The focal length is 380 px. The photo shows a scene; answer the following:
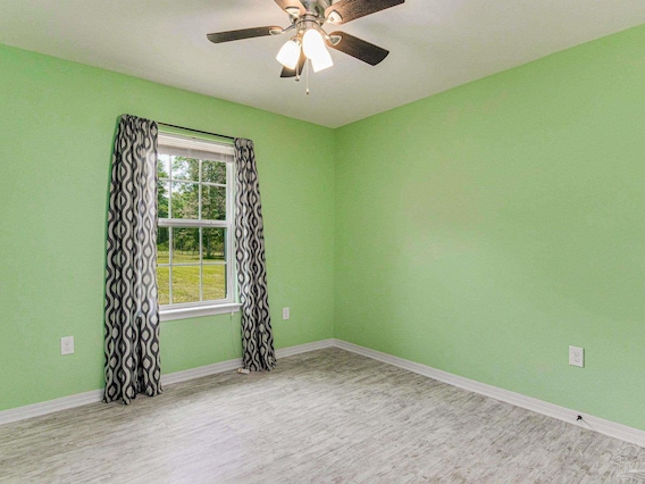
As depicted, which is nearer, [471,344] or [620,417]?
[620,417]

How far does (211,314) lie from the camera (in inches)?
134

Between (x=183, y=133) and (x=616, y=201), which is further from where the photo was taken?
(x=183, y=133)

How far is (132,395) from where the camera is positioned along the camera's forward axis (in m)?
2.78

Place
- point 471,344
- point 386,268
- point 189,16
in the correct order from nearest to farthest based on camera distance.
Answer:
1. point 189,16
2. point 471,344
3. point 386,268

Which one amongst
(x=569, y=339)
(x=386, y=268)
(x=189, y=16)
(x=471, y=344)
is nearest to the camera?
(x=189, y=16)

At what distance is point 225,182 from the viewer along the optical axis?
3.63 metres

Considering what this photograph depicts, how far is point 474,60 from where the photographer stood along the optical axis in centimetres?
275

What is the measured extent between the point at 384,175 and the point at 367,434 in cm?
241

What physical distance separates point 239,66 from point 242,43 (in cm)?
34

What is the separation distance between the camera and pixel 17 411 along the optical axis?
2.47 meters

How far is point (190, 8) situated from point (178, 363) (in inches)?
104

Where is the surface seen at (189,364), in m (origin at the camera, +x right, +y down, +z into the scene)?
(-1.17, 1.06, 3.27)

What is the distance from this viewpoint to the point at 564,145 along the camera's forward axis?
2.61 meters

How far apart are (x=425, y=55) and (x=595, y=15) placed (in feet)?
3.17

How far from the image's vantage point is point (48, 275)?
2.61m

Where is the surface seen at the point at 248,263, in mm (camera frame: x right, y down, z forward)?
(-704, 198, 3544)

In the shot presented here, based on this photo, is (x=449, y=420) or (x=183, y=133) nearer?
(x=449, y=420)

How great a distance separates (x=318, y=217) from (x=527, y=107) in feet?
7.37

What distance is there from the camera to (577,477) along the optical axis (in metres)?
1.96

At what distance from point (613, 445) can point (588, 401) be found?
276 millimetres

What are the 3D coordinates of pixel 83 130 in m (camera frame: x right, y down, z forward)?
(-1.78, -0.83, 2.77)

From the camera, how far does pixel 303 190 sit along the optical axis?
4.13m
